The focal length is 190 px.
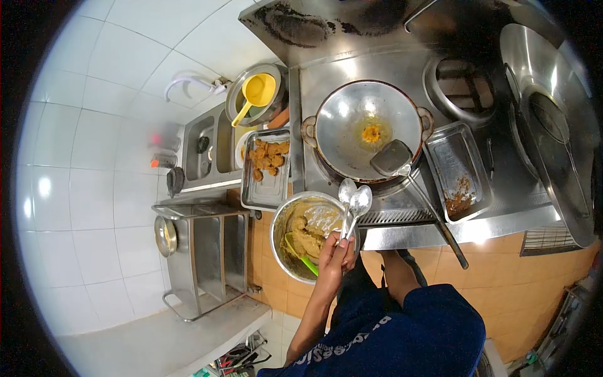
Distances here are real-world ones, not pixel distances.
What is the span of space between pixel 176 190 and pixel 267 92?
940 millimetres

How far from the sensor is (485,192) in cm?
45.9

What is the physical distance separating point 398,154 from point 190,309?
1.82m

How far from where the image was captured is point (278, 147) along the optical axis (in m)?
0.79

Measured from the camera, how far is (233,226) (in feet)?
5.04

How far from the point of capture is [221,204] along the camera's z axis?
5.144ft

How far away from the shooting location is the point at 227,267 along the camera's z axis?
1.53 metres

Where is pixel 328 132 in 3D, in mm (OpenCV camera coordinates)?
(56, -196, 620)

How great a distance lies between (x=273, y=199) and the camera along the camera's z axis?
0.84 metres

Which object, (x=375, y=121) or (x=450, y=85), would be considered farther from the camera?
(x=450, y=85)

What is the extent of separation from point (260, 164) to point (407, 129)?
23.94 inches

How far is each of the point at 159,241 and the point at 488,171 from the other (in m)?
1.89

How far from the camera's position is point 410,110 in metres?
0.49

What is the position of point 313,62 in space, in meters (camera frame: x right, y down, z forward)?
(0.006, -0.543, 0.683)

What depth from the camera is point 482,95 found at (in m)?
0.64

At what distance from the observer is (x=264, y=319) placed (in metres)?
1.55

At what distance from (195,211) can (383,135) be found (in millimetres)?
1447

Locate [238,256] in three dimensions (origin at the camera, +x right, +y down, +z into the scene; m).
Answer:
(-0.620, 0.555, 1.477)

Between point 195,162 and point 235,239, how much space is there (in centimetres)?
72.4
